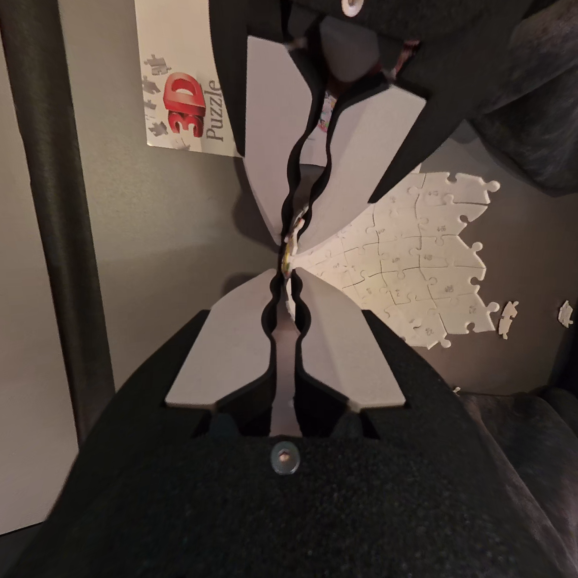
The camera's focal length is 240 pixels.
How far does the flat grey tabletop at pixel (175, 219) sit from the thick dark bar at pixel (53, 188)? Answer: 61 mm
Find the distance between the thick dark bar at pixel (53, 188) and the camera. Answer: 132 mm
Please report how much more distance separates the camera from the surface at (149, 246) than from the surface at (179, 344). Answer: 72 mm
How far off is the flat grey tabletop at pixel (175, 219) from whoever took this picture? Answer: 155 mm
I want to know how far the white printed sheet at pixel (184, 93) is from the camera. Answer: 145 mm
